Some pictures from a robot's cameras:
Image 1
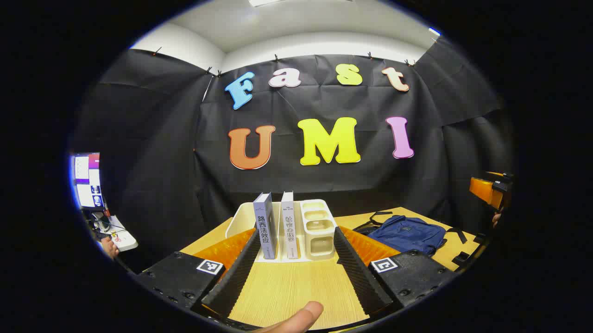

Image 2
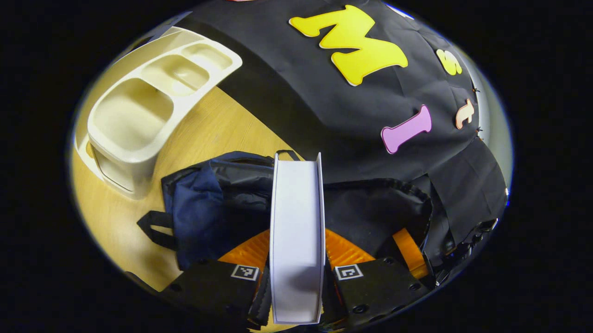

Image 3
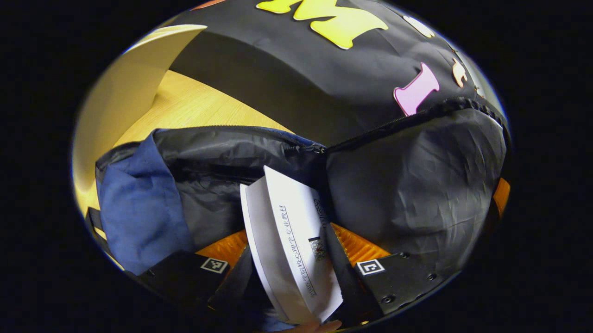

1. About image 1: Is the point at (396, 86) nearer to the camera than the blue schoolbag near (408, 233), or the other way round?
The blue schoolbag near (408, 233)
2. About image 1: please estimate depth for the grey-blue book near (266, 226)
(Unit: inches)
~14.1 inches
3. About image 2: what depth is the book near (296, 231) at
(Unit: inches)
~4.0 inches
